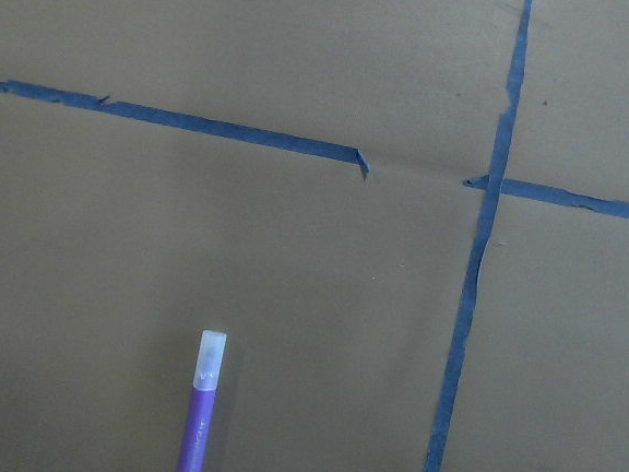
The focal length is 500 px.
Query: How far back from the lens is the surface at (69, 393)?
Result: Roughly 34.3 cm from the viewpoint.
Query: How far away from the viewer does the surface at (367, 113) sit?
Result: Approximately 33.1 cm.
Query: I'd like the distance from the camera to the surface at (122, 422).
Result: That's 34.0 cm.
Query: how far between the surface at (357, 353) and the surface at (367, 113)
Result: About 15.8 cm apart.
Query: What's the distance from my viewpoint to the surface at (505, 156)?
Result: About 32.4 cm from the camera.
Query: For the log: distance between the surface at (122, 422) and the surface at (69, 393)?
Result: Around 4.2 cm.
